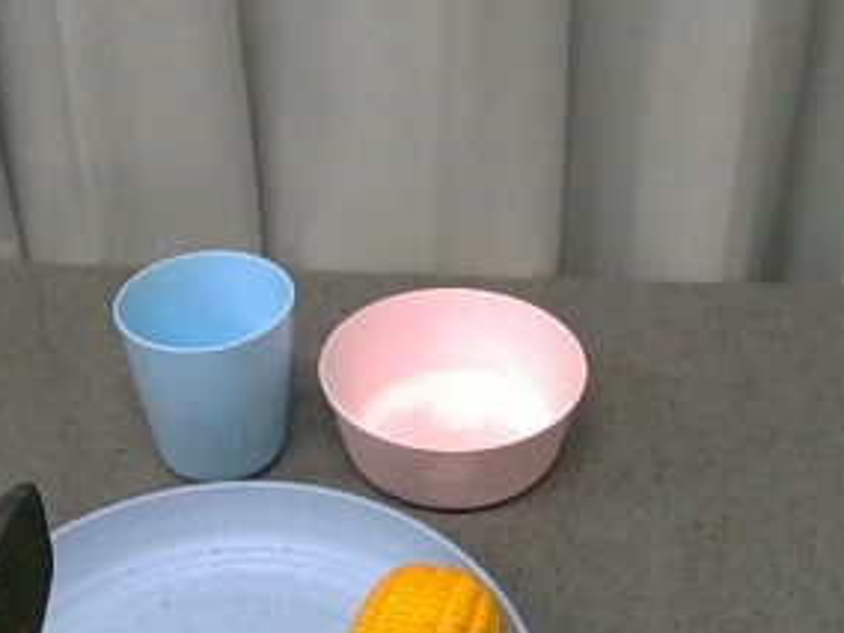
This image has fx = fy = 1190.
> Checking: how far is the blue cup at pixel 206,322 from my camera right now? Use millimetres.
552mm
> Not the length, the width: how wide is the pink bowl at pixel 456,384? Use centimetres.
11.5cm
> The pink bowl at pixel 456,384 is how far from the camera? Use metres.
0.586m
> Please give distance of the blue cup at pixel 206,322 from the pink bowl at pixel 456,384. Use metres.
0.127m
